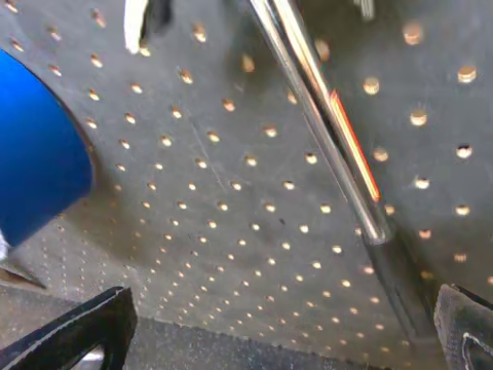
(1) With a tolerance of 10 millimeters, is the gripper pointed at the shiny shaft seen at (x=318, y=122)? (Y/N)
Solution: N
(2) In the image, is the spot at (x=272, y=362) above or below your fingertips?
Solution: below
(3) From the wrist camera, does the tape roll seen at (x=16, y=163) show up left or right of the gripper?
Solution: left
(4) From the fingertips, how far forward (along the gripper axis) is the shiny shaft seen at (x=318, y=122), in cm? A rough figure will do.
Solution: 4 centimeters
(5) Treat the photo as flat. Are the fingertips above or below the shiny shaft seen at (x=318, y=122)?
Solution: below
